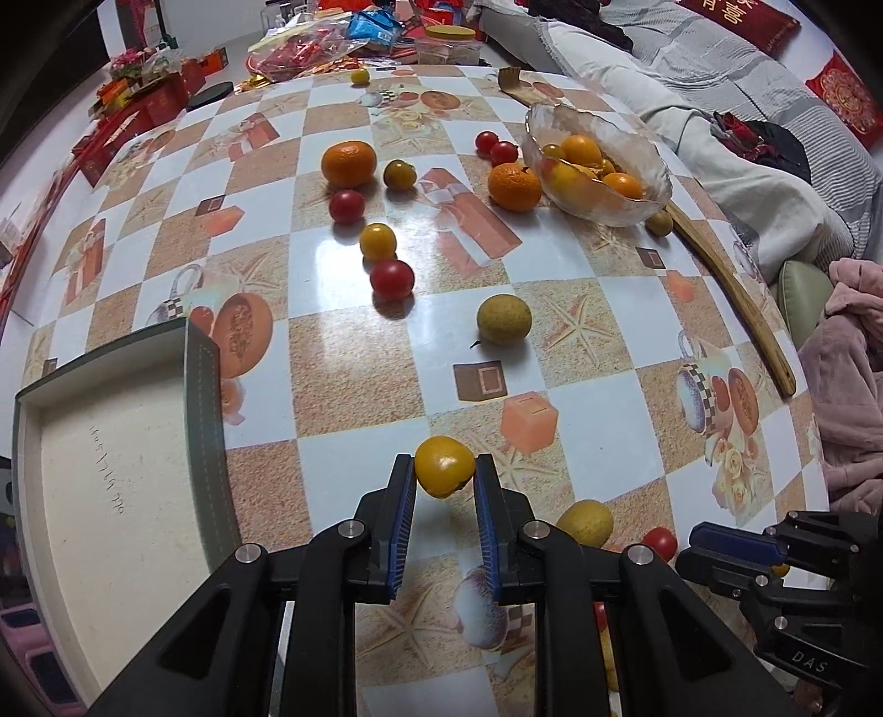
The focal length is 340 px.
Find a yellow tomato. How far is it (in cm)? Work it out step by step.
Position in the image: (444, 471)
Edges: (420, 444), (463, 487)
Span in the image = sqrt((463 - 420)**2 + (487 - 444)**2) = 61 px
Real span ~ 2.1 cm
Distance = focal length * real span / span in the image = 340 * 2.1 / 61 = 11.7 cm
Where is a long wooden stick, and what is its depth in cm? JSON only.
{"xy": [728, 292], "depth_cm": 21.5}
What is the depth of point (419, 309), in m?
0.180
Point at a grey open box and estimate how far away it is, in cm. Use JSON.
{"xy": [203, 414], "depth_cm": 12.9}
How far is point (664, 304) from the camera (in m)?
0.203
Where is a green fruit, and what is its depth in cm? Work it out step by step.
Position in the image: (504, 320)
Edges: (476, 320), (532, 320)
Span in the image = 532 - 476 = 56 px
Real span ~ 2.8 cm
Distance = focal length * real span / span in the image = 340 * 2.8 / 56 = 17.0 cm
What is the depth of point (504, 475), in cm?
15.5
